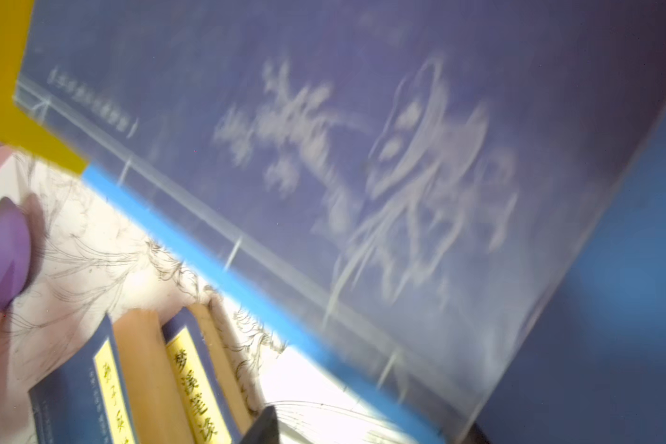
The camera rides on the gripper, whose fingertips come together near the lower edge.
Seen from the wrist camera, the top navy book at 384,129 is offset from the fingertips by 0.7cm to the right.
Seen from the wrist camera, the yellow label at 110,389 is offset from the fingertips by 18.4cm to the left.
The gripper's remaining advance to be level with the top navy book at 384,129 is 1.9cm.
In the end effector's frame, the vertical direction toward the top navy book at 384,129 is up.
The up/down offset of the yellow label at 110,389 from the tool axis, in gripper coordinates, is 11.3cm down.
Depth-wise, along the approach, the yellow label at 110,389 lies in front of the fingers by 10.7cm.
